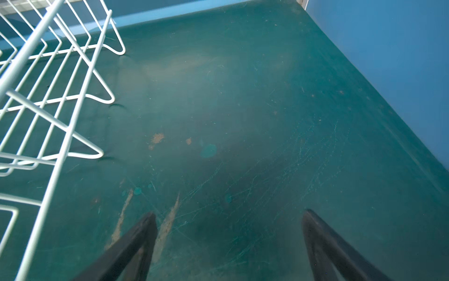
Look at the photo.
whats the distance gripper tips -> the dish rack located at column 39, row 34
Give it in mm. A rough figure will do.
Answer: 184 mm
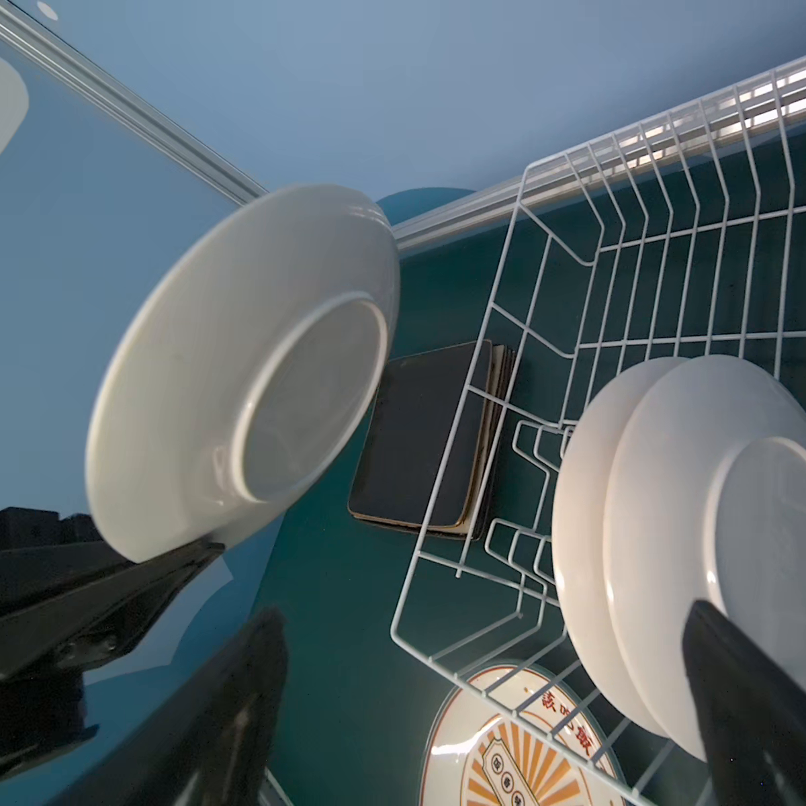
whats the distance gripper tips -> the round plate located at column 723, row 505
Give it in mm. A rough figure will do.
Answer: 176 mm
